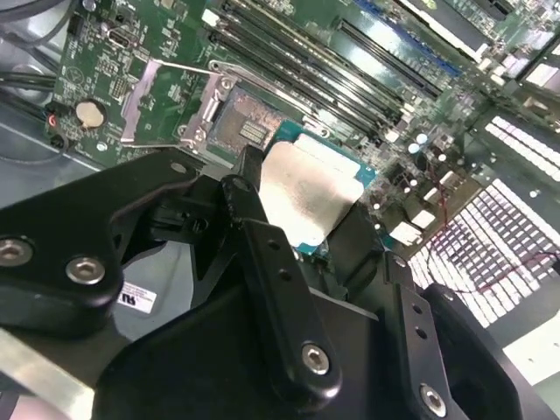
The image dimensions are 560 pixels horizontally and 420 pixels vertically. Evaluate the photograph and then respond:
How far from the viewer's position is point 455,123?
10.55 inches

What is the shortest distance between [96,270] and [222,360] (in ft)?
0.091

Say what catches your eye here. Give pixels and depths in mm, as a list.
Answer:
- socket [247, 129]: 268 mm
- cpu [305, 195]: 144 mm

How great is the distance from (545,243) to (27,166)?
0.341 meters

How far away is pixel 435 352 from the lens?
8.1 cm

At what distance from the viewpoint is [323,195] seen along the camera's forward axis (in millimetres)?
144

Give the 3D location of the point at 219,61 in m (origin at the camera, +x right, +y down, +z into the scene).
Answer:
(-0.042, -0.104, 0.244)

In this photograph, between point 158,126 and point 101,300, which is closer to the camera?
point 101,300

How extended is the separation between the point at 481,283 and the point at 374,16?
0.620ft

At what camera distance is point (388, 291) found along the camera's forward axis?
0.330 feet

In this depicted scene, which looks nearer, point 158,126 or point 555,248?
point 555,248

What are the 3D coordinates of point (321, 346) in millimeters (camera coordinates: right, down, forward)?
(8, 26, 65)

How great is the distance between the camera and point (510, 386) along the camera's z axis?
0.276 ft

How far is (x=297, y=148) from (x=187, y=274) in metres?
0.160

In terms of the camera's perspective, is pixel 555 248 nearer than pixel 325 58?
Yes

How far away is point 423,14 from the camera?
16.6 centimetres

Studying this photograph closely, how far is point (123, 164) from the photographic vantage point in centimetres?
9.3

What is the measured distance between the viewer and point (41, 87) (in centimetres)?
26.3
